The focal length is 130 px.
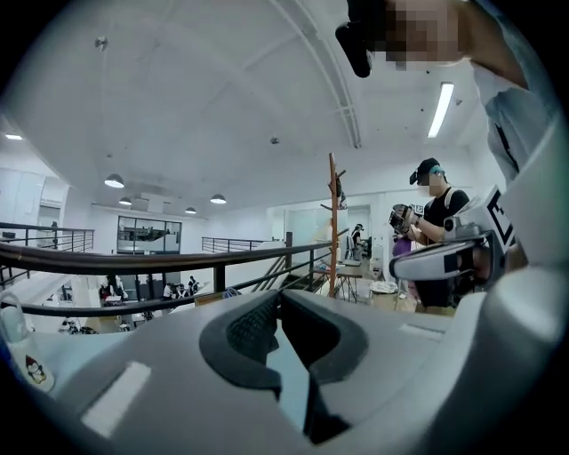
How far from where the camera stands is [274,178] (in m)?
4.257

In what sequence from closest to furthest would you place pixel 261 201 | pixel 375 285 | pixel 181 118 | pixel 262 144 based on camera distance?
1. pixel 375 285
2. pixel 181 118
3. pixel 262 144
4. pixel 261 201

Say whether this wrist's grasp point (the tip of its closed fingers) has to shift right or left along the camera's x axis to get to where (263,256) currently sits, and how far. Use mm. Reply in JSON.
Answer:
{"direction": "left", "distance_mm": 144}

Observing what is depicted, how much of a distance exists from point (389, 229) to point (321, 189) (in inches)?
78.95

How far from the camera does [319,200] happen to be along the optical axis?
138.94 inches

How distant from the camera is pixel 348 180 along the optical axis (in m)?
3.093

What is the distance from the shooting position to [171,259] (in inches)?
18.75

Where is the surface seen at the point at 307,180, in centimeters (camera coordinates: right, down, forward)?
(73.0, -124.0, 368.4)

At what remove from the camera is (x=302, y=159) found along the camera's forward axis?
3762mm

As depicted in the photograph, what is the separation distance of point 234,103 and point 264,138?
3.896 ft

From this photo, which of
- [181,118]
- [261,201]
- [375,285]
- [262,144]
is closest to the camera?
[375,285]

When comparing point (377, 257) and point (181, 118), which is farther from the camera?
point (377, 257)

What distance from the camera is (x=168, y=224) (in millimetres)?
5384

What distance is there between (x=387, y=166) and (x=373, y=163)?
328 millimetres

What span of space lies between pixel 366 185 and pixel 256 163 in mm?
3415

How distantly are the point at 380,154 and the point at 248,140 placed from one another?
3.382 meters

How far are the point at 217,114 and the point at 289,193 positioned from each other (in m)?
2.771

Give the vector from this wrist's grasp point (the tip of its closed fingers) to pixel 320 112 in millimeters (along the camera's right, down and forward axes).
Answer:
(784, -2333, 2093)

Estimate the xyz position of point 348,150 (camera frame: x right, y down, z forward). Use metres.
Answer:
(1.777, -1.945, 3.058)

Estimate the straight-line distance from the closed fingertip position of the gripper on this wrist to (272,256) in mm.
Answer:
1016

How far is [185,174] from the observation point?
420.6cm

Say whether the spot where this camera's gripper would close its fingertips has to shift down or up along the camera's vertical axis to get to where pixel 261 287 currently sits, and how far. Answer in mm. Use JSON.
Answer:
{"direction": "down", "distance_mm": 1430}

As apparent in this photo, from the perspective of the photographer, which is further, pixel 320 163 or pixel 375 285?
pixel 320 163

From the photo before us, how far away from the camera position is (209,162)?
12.579 ft

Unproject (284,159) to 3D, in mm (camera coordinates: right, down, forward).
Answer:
(81, -2099, 4088)

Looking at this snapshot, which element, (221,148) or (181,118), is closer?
(181,118)

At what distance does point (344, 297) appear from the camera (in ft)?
6.802
